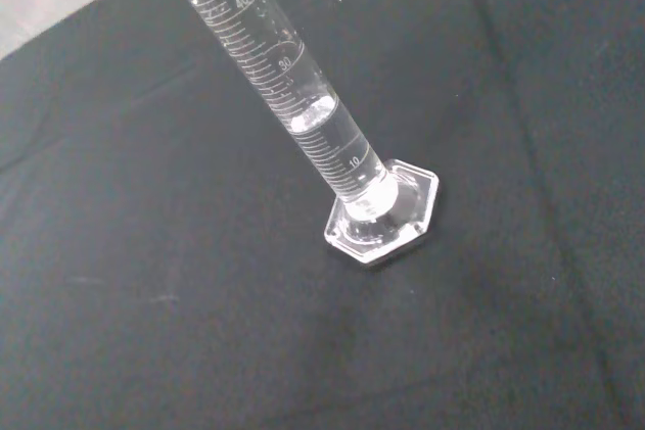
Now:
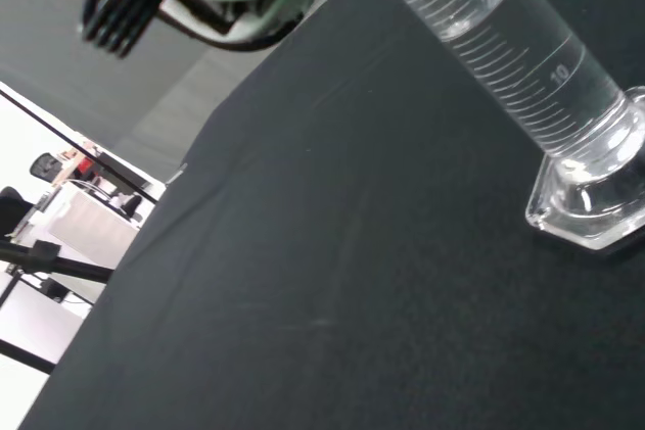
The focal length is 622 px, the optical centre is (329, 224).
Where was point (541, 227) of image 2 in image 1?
[333, 244]
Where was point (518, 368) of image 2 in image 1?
[316, 333]
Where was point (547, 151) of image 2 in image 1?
[340, 196]
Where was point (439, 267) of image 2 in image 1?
[261, 262]
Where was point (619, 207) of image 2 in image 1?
[380, 239]
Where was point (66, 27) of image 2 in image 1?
out of view
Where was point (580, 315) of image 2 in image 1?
[353, 302]
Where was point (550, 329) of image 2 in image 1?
[336, 310]
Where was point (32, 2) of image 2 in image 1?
out of view
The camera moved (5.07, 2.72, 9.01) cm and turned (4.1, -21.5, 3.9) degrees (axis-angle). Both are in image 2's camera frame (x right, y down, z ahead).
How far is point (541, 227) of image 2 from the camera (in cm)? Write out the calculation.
Same point in image 1: (333, 244)
Lens distortion: small
Without the rotation = (333, 244) rotated by (-4.1, 21.5, -3.9) degrees = (582, 284)
Shift in y = 284 − 227 = 57 px
Pixels from centre = 284 − 224 = 60 px
Depth = (focal length × move down − pixels from centre × move ahead) ÷ shift = (622 × 2.72 − 60 × 9.01) ÷ 57 = (1691.84 − 540.6) ÷ 57 = 1151.24 ÷ 57 = 20.2 cm
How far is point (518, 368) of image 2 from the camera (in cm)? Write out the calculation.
Same point in image 1: (316, 333)
Lens distortion: small
Without the rotation = (316, 333) rotated by (-4.1, 21.5, -3.9) degrees = (571, 381)
Shift in x = 571 − 518 = 53 px
Pixels from centre = 571 − 329 = 242 px
Depth = (focal length × move right − pixels from centre × move ahead) ÷ shift = (622 × 5.07 − 242 × 9.01) ÷ 53 = (3153.54 − 2180.42) ÷ 53 = 973.12 ÷ 53 = 18.4 cm
